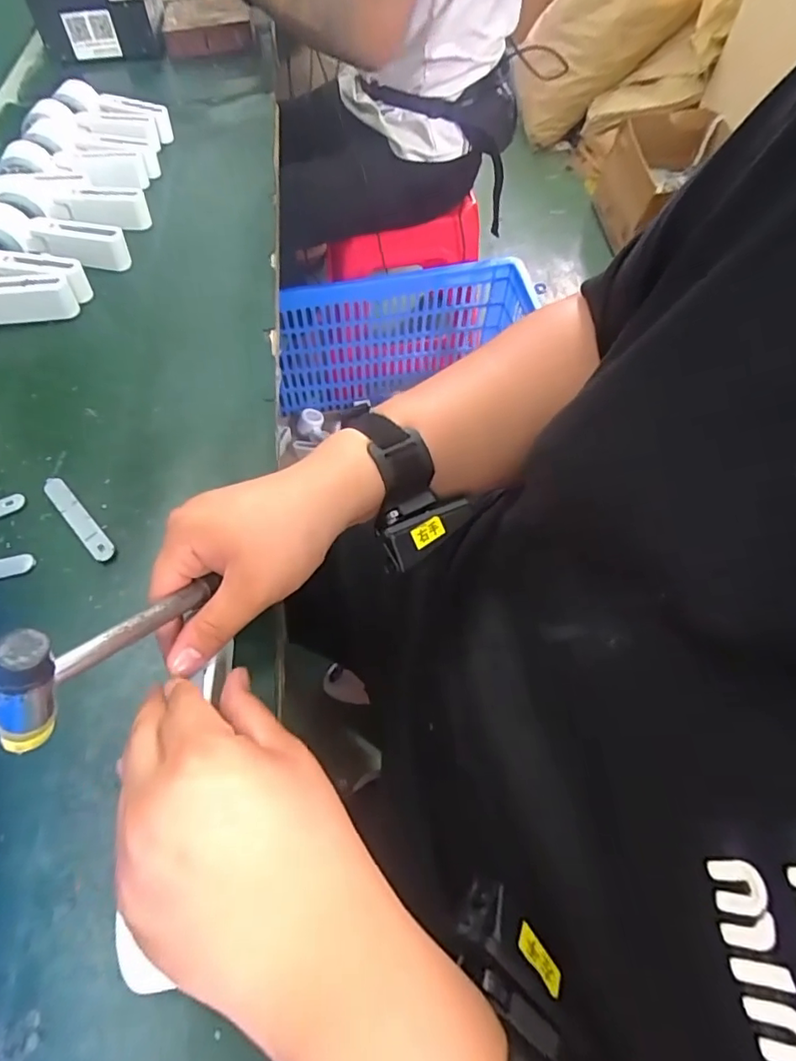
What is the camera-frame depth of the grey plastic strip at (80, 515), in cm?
41.3
